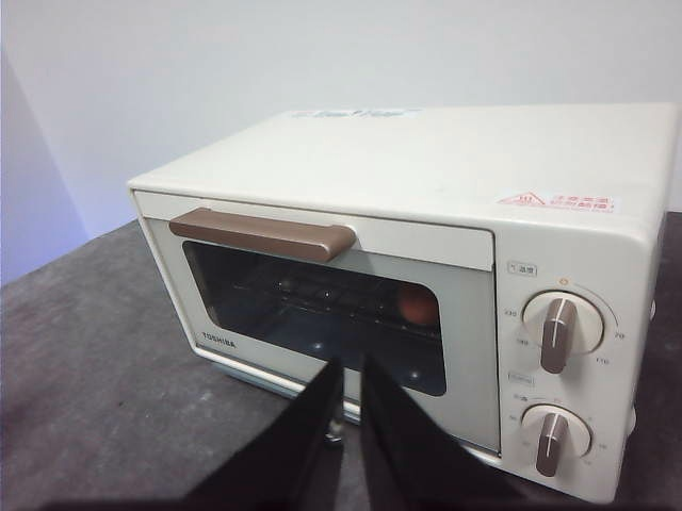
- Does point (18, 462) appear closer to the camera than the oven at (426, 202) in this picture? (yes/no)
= no
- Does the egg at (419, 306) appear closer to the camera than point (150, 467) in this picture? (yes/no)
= yes
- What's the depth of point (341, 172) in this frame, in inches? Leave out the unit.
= 12.6
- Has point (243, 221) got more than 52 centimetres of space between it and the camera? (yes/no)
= no
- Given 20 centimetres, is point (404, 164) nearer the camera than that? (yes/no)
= no
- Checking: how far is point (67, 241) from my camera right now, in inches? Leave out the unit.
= 44.2
